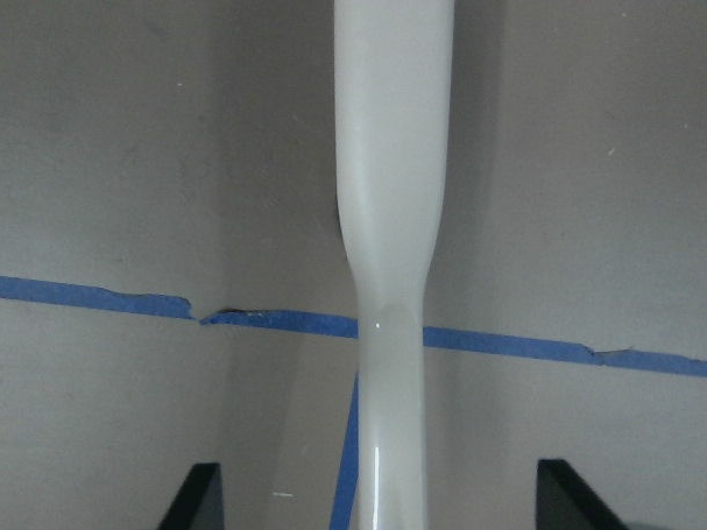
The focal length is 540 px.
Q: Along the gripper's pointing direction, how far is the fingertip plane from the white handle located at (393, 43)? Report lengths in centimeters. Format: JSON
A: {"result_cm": 2.8}
